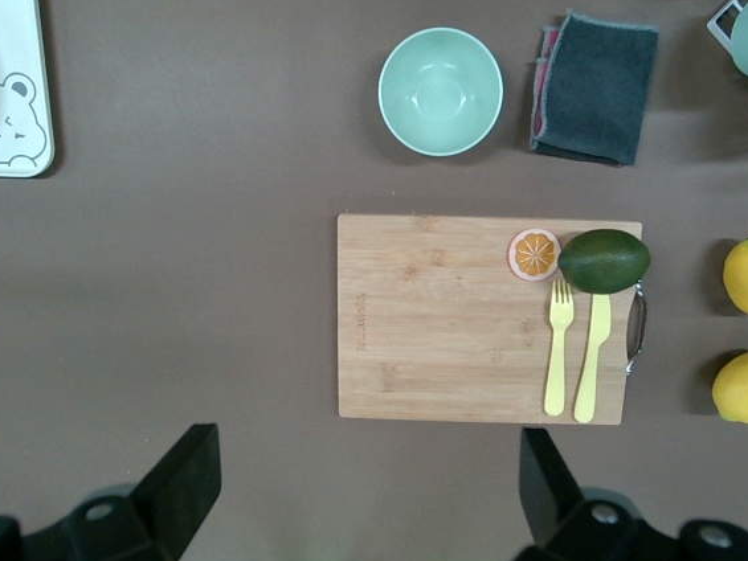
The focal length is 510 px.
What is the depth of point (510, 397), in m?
0.589
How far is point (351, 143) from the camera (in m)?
0.557
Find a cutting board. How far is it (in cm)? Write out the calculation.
Pixel: (445, 336)
Edge pixels: (484, 421), (489, 219)
Apparent size = √((489 − 484)² + (421 − 219)²) = 202 px
Real size ≈ 23.6 cm
Depth = focal length × real size ÷ apparent size = 510 × 23.6 ÷ 202 = 59.6 cm
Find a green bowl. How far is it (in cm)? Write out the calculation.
Pixel: (441, 78)
Edge pixels: (440, 28), (440, 155)
Apparent size = 155 − 28 = 127 px
Real size ≈ 12.1 cm
Depth = focal length × real size ÷ apparent size = 510 × 12.1 ÷ 127 = 48.6 cm
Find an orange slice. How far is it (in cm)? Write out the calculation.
Pixel: (535, 248)
Edge pixels: (534, 229), (534, 281)
Apparent size = 281 − 229 = 52 px
Real size ≈ 5.6 cm
Depth = focal length × real size ÷ apparent size = 510 × 5.6 ÷ 52 = 54.9 cm
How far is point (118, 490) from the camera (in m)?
0.634
